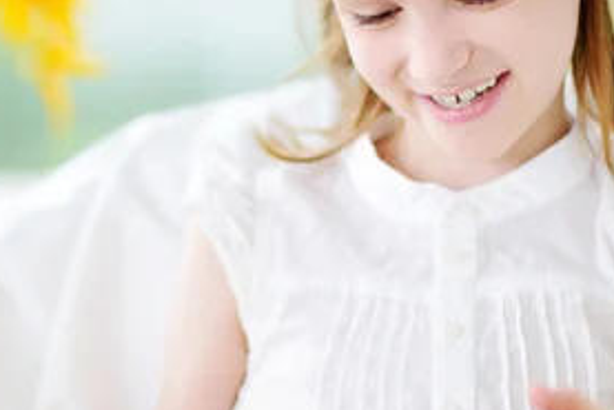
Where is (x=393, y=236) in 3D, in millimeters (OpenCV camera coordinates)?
(65, 23, 1230)

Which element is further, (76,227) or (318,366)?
(76,227)

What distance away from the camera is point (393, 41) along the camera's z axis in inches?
43.8

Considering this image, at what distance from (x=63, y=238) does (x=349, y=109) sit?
27cm

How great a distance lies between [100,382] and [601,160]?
1.43 feet

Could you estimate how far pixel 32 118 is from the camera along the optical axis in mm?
3054

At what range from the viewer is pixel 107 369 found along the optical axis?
1334 mm

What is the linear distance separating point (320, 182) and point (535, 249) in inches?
7.5

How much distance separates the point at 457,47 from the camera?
42.8 inches

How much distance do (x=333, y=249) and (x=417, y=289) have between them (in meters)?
0.08

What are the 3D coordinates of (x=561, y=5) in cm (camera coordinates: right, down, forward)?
(17, -14, 112)

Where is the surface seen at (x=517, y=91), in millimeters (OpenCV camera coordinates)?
(144, -78, 1127)

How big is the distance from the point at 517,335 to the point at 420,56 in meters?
0.22

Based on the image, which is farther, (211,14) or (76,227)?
(211,14)

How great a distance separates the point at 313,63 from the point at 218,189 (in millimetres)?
148

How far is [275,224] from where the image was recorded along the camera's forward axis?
1258mm

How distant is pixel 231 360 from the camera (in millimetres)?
1252

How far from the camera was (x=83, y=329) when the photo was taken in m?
1.32

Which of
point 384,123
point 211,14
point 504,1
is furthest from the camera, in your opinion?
point 211,14

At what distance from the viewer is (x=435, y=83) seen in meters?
1.10

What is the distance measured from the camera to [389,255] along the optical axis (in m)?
1.22

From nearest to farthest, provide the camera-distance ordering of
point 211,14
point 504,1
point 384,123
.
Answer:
point 504,1 < point 384,123 < point 211,14
